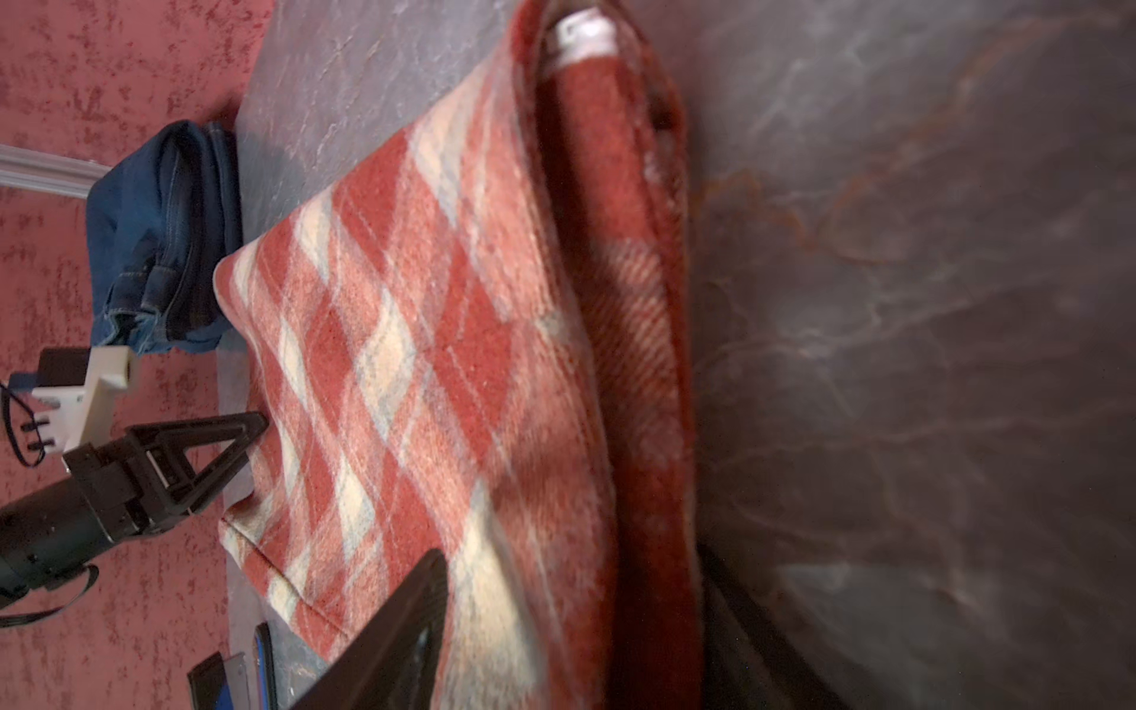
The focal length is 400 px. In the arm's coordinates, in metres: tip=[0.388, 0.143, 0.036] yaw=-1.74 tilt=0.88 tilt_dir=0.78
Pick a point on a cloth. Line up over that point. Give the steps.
Cloth: at (455, 309)
Where the gripper would land: (618, 536)
Gap right in the image ≈ -0.039 m
Gap up in the image ≈ 0.060 m
Image right, in the arm's axes = (cos(yaw), sin(yaw)) = (cos(-1.74), sin(-1.74)) = (-0.168, -0.986)
Image up, in the arm's axes = (-sin(yaw), cos(yaw)) = (0.986, -0.168)
Move = gap right · image right + gap up · image up = -0.039 · (-0.168, -0.986) + 0.060 · (0.986, -0.168) = (0.066, 0.028) m
Target = tip + move = (0.388, 0.143) + (0.066, 0.028) = (0.454, 0.171) m
Distance to move = √(0.066² + 0.028²) = 0.072 m
Lined up before moving (within 0.02 m)? 0.072 ≥ 0.02, so no
